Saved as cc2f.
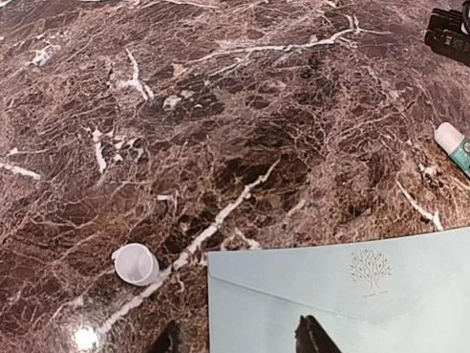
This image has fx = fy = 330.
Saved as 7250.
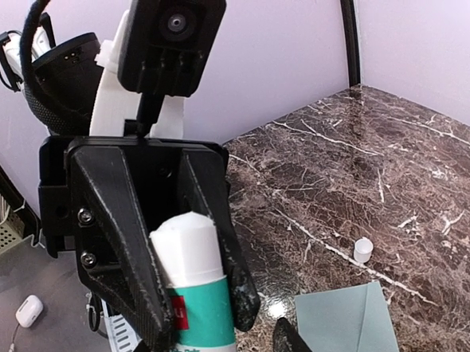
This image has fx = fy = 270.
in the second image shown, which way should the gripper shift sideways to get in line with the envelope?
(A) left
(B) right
(B)
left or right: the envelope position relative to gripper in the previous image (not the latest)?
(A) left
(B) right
(B)
